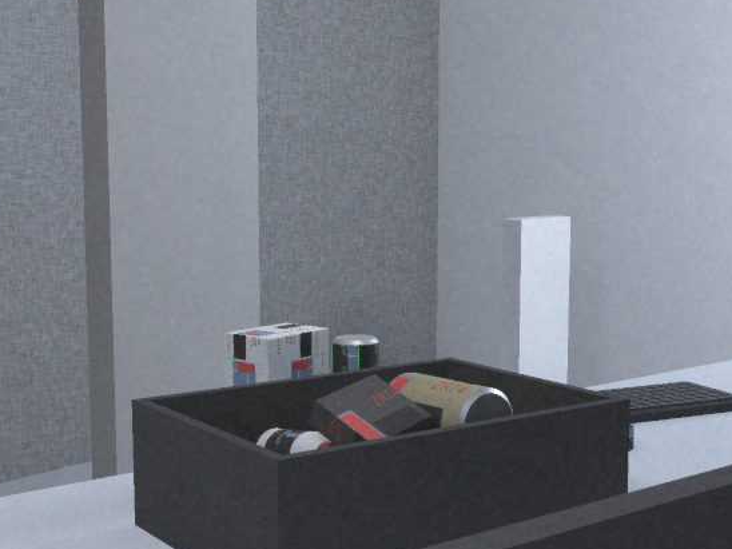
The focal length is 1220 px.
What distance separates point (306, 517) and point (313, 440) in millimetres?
155

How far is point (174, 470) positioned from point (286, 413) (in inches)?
7.02

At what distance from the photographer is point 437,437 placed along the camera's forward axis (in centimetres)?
100.2

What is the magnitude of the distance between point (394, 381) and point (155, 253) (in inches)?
54.69

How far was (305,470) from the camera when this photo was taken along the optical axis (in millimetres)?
928

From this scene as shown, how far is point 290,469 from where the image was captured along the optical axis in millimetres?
920

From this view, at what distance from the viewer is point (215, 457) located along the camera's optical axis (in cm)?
99.4

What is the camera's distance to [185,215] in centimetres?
251.4

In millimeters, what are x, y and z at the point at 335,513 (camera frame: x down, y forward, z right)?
(187, 949, -23)

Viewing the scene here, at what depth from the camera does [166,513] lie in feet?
3.539

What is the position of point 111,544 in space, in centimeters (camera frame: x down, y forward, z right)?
(24.2, 108.1, -22.8)

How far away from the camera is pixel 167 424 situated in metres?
1.064

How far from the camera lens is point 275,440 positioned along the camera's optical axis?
1.117 metres

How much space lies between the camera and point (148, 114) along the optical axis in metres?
2.442

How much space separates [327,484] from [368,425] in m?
0.123

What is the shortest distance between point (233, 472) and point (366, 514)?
4.40 inches

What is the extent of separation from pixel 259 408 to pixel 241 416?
22 mm

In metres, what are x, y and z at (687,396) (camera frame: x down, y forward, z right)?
(0.161, 1.634, 0.426)
